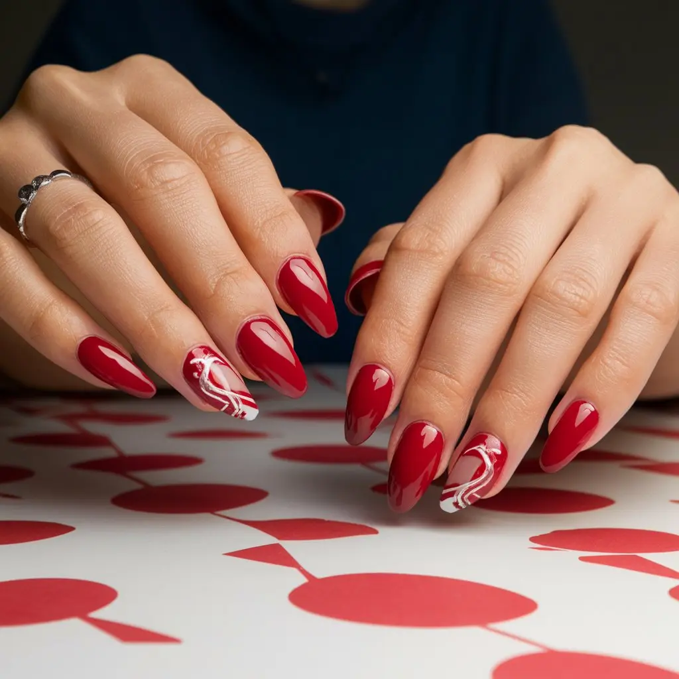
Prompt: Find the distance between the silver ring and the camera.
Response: 28.4cm.

